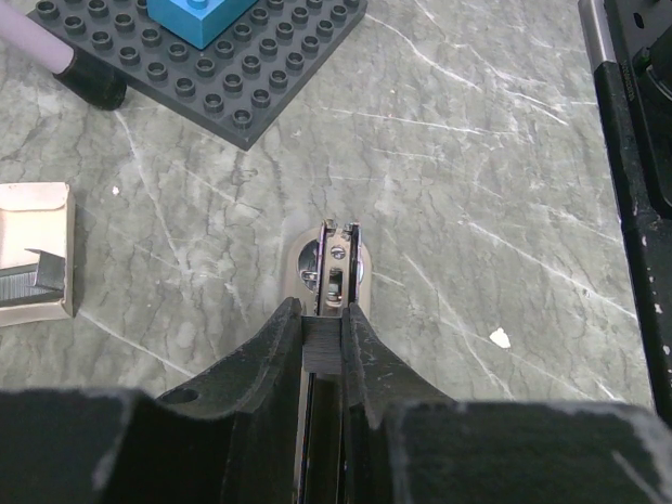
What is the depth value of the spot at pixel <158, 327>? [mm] Around 184 millimetres
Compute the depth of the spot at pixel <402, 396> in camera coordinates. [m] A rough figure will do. Around 0.08 metres
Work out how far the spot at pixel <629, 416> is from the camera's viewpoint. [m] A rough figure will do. Around 0.03 metres
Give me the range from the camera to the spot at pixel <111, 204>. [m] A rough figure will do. Around 0.20 metres
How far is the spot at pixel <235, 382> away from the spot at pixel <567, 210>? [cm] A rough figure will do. Around 22 centimetres
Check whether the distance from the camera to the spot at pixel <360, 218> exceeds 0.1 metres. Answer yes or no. Yes
